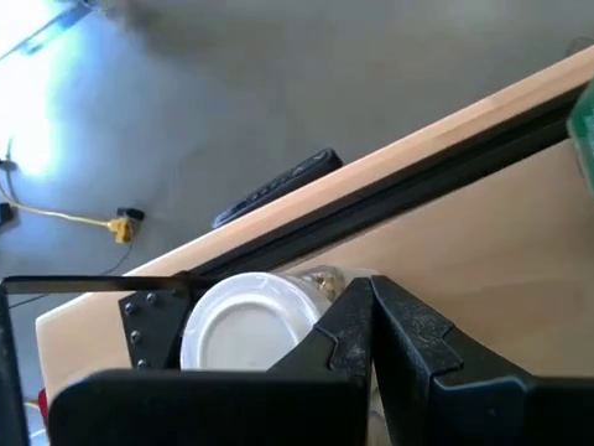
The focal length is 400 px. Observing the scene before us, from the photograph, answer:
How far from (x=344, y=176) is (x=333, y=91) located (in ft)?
3.18

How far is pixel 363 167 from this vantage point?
9.50 inches

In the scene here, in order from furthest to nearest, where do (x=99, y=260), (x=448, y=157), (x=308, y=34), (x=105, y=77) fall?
(x=105, y=77) → (x=99, y=260) → (x=308, y=34) → (x=448, y=157)

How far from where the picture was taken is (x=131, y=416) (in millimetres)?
36

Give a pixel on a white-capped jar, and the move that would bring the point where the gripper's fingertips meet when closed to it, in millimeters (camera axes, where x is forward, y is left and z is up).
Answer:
(249, 325), offset (4, 32, -8)

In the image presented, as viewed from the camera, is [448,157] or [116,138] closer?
[448,157]

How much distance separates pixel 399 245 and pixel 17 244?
5.962 feet

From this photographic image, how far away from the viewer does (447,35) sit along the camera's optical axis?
1.03m

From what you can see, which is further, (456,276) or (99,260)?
(99,260)

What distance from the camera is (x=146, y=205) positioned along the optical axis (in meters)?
1.37

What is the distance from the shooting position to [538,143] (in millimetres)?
186

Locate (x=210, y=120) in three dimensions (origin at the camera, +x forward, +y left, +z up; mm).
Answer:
(1314, 273, 328)

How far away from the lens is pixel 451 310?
180mm

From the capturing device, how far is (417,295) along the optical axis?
0.615 ft

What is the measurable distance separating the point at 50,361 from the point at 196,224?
944 mm

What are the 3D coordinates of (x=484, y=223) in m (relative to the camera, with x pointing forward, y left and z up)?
(0.179, -0.087, 0.000)

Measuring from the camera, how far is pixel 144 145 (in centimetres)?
142.0

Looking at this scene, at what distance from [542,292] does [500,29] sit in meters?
1.05
